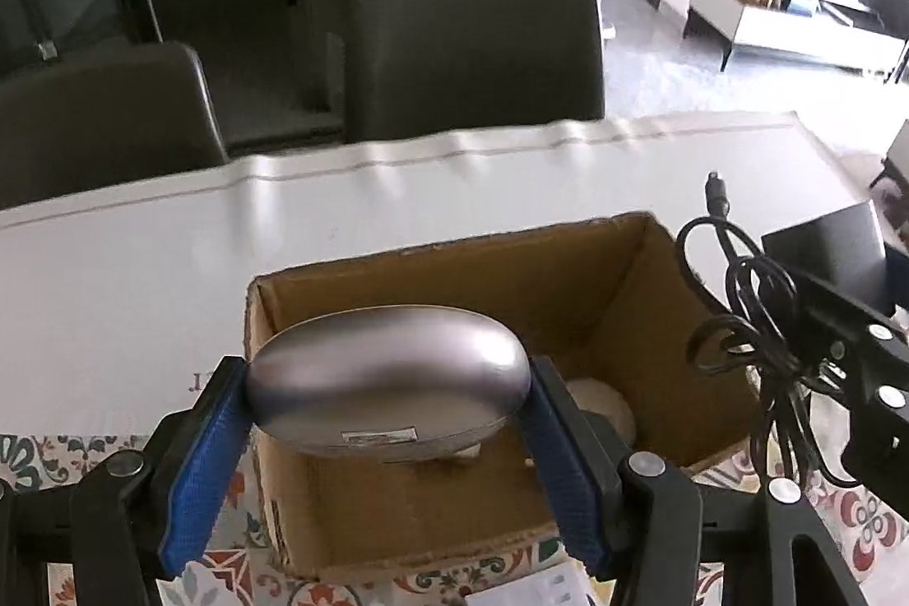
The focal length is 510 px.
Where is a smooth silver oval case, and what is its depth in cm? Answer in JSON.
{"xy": [382, 381], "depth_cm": 9.7}
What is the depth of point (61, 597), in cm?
25.0
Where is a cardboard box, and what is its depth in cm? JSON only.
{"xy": [597, 296], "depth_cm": 32.2}
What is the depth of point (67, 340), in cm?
40.0
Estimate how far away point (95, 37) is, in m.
1.270
